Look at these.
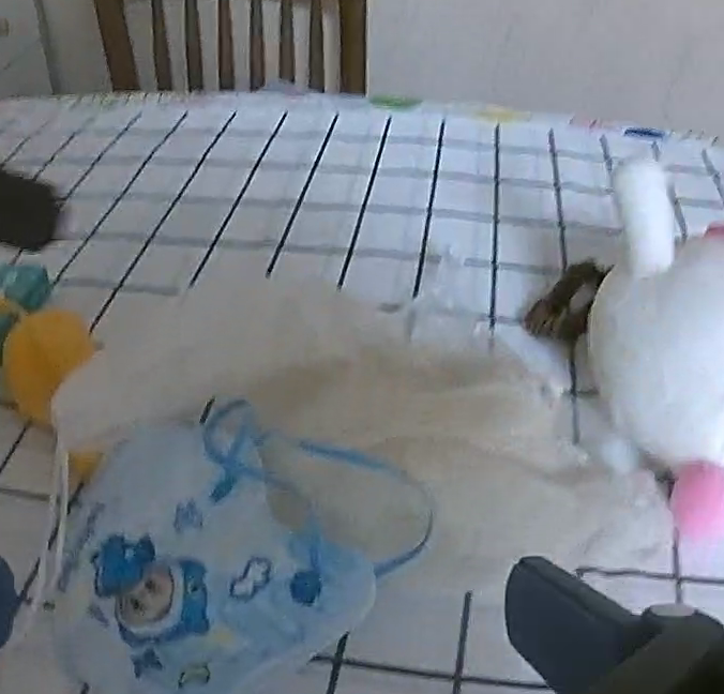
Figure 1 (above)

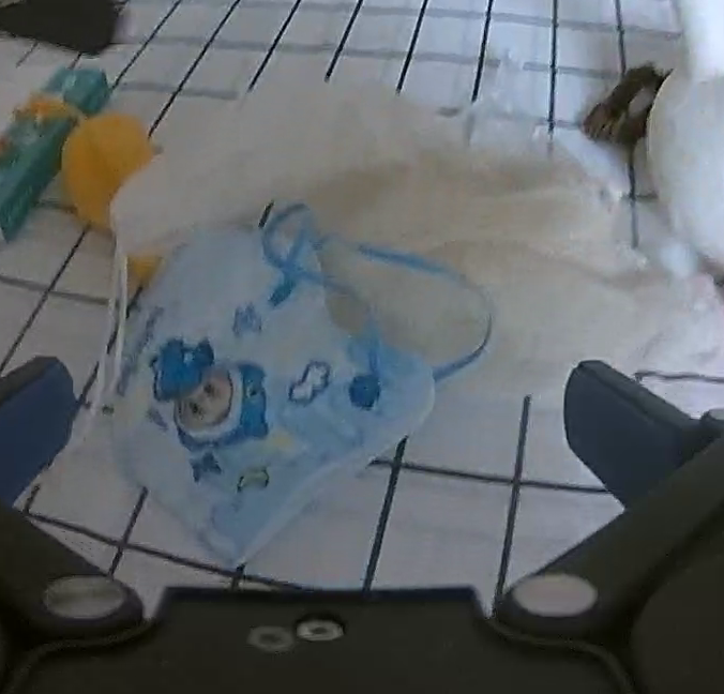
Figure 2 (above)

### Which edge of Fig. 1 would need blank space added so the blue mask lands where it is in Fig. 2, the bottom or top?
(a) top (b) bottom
b

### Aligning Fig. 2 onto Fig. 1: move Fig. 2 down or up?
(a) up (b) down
b

